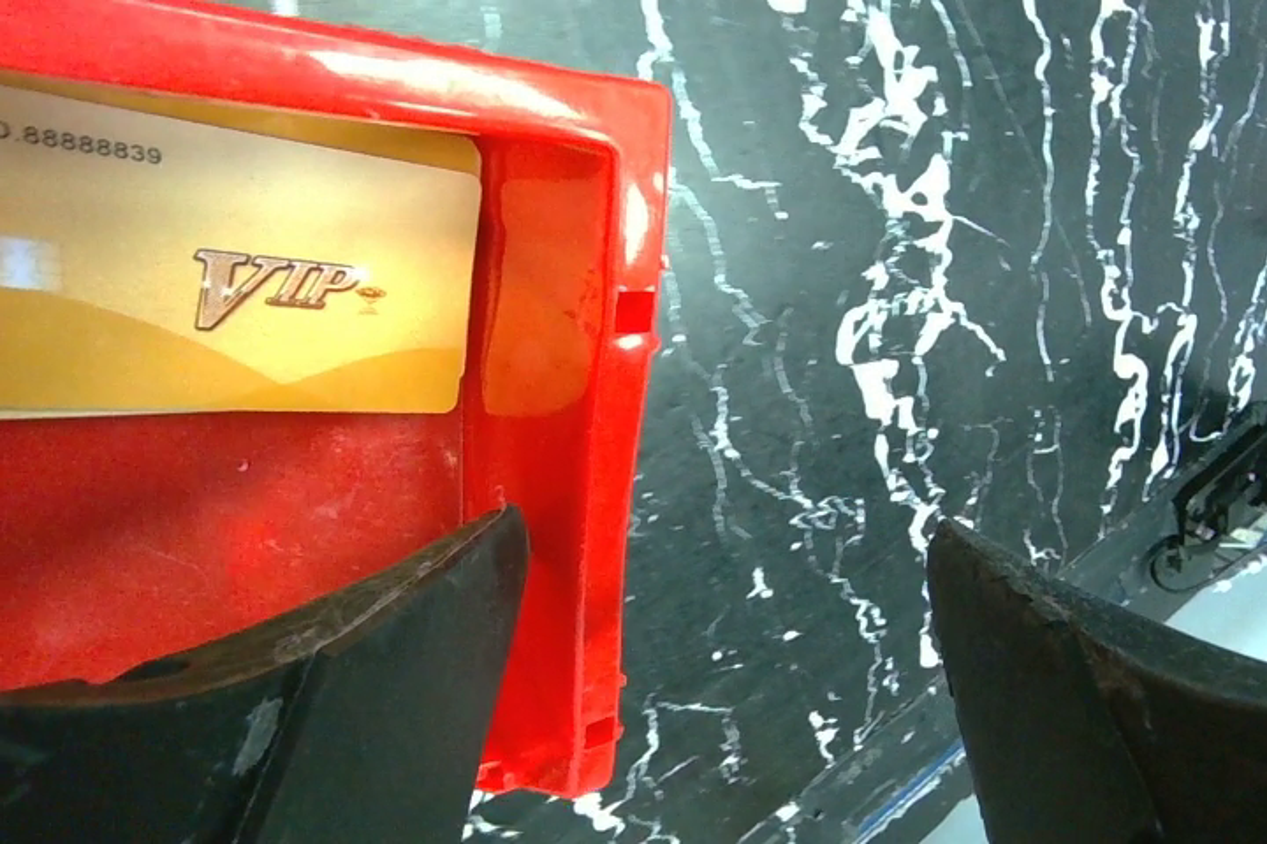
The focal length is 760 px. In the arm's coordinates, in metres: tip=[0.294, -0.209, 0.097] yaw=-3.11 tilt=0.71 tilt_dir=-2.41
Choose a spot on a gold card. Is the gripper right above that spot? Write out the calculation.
Gold card: at (234, 262)
Spot straight below the gripper: (564, 388)
Offset right in the image ~ -0.069 m
Offset up in the image ~ 0.051 m
Image right, in the arm's axes = (cos(yaw), sin(yaw)) = (cos(-3.11), sin(-3.11)) = (-1.000, -0.032)
Image up, in the arm's axes = (-sin(yaw), cos(yaw)) = (0.032, -1.000)
Move = offset right * image right + offset up * image up = -0.069 * (-1.000, -0.032) + 0.051 * (0.032, -1.000) = (0.071, -0.049) m
New position = tip + move = (0.294, -0.209) + (0.071, -0.049) = (0.365, -0.258) m
Distance to move = sqrt(0.071**2 + (-0.049)**2) = 0.086 m
Lined up (within 0.02 m)? 0.086 >= 0.02, so no
